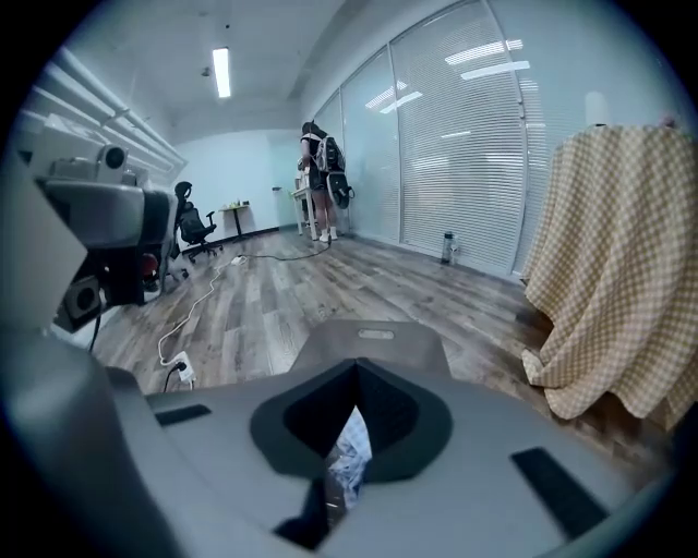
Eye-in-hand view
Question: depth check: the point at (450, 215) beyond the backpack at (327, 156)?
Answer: no

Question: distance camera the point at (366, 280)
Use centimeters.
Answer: Maybe 106.1 centimeters.

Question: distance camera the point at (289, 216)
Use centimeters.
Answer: The camera is 381.1 centimeters from the point at (289, 216).

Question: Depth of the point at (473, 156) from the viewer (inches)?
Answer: It's roughly 32.9 inches from the lens.

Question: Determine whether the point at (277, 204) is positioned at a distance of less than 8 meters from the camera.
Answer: yes

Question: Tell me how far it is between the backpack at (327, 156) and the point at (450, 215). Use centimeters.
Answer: About 149.3 centimeters.

